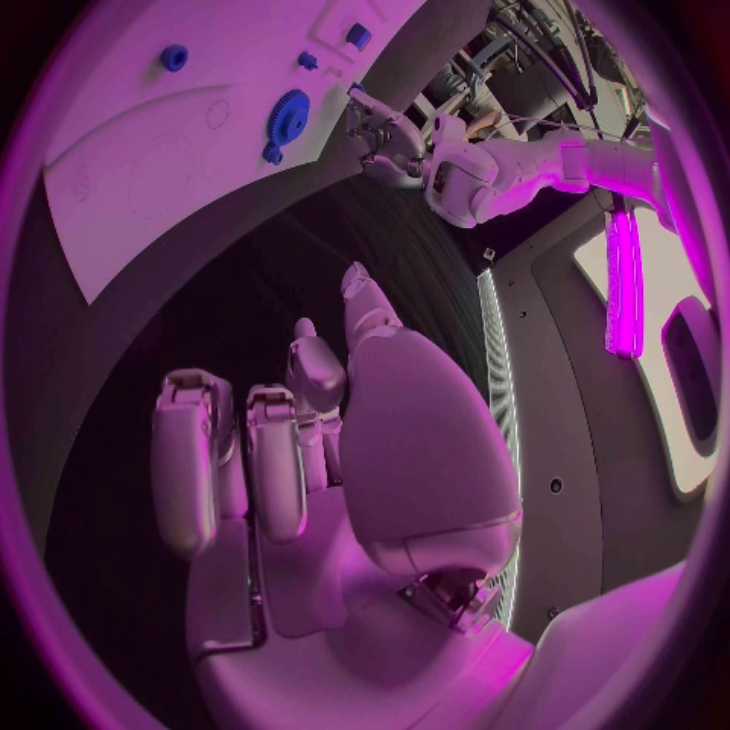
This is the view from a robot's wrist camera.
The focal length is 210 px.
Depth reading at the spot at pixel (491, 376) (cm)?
175 centimeters.
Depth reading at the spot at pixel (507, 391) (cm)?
155 centimeters.
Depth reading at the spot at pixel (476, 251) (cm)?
256 centimeters.
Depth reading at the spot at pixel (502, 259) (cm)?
240 centimeters.
